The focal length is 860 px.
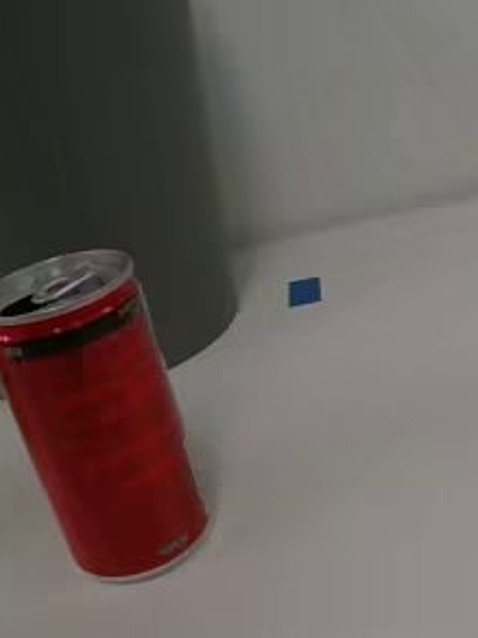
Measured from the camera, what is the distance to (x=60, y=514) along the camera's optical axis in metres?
0.30

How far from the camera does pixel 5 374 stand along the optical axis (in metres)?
0.27

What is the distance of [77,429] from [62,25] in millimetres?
188

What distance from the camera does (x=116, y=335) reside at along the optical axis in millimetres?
267

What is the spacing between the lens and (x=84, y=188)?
0.40m

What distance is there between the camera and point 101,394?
26.9cm

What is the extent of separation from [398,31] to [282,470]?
32.8 cm

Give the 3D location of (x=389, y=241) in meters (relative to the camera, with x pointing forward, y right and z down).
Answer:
(0.545, 0.096, -0.049)

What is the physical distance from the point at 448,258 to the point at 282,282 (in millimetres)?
101

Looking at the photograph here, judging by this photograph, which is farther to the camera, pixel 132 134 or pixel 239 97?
pixel 239 97

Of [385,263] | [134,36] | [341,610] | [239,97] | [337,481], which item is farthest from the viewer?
[239,97]

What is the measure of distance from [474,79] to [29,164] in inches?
12.30

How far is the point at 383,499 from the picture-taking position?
0.31 m

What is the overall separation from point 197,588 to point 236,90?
1.193ft

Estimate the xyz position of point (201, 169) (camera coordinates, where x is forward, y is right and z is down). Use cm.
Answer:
(45.3, -1.9, -7.8)

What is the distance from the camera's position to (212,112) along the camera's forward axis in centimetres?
56.8

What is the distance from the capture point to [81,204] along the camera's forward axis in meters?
0.40

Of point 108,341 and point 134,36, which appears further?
point 134,36

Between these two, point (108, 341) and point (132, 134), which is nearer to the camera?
point (108, 341)

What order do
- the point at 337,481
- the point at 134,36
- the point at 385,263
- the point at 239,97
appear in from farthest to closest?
the point at 239,97 > the point at 385,263 > the point at 134,36 > the point at 337,481

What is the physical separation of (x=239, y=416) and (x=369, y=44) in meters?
0.28

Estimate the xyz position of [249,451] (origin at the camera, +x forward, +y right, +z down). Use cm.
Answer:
(35.8, 0.5, 5.5)

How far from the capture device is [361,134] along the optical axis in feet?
1.88
